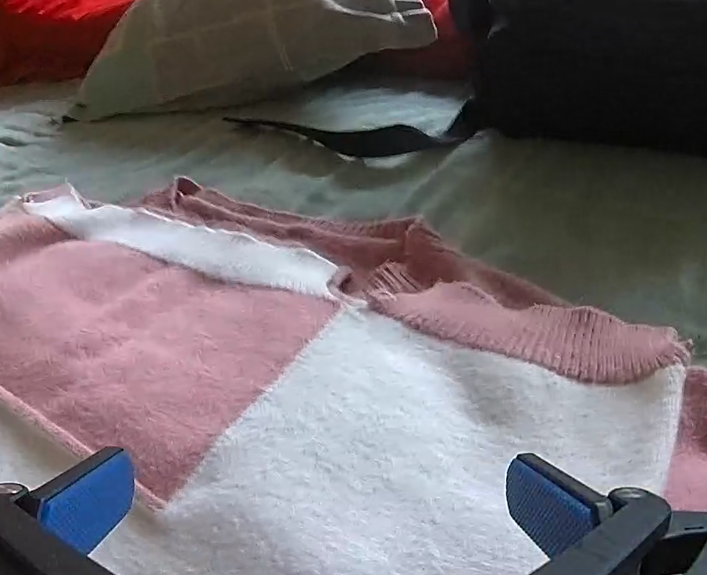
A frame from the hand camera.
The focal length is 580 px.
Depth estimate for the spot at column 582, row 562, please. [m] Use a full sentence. The spot at column 582, row 562 sits 0.068 m from the camera.
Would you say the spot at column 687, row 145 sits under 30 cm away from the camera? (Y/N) N
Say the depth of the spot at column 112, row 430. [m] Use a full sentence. The depth of the spot at column 112, row 430 is 0.205 m.
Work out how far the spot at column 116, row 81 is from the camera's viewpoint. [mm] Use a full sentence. From the viewpoint of this photo, the spot at column 116, row 81 is 606 mm away.
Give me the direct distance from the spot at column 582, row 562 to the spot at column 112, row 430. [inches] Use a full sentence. The straight-line distance between the spot at column 582, row 562 and the spot at column 112, row 430 is 7.3 in.
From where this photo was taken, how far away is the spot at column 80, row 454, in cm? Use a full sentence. The range from the camera to the spot at column 80, row 454 is 20.2 cm.
